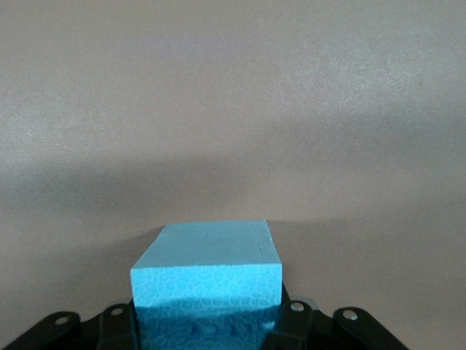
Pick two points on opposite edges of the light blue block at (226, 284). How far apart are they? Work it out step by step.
Real span ≈ 5.8 cm
Opposite edges: (132, 286), (281, 284)
Span in the image = √((281 - 132)² + (286 - 284)²) = 149 px
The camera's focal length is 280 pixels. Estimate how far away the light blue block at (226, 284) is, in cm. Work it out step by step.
Distance from the camera = focal length · real span / span in the image = 280 · 5.8 / 149 = 10.9 cm
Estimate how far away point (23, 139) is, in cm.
15.4
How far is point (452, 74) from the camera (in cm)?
15.7
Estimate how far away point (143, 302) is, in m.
0.110
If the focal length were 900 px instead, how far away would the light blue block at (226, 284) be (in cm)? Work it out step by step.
Distance from the camera = focal length · real span / span in the image = 900 · 5.8 / 149 = 35.0 cm
